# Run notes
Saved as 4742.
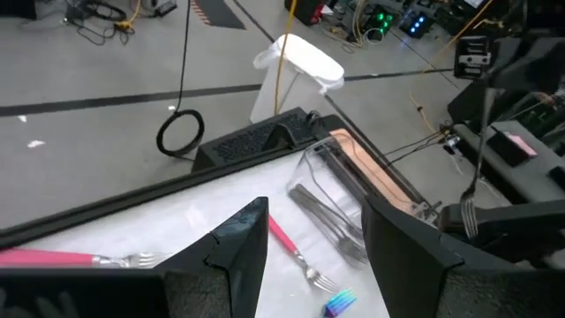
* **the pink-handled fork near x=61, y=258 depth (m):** 0.36
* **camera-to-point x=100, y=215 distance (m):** 0.41
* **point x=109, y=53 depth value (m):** 1.92
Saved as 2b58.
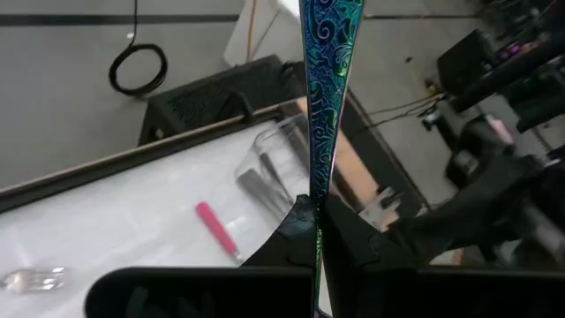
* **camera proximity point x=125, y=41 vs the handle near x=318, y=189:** handle near x=318, y=189
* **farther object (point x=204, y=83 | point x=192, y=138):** point x=204, y=83
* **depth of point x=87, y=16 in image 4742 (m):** 2.04
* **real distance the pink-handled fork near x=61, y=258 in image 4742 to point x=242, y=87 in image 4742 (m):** 2.10
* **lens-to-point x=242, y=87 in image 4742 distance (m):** 2.33
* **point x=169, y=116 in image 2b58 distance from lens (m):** 0.83
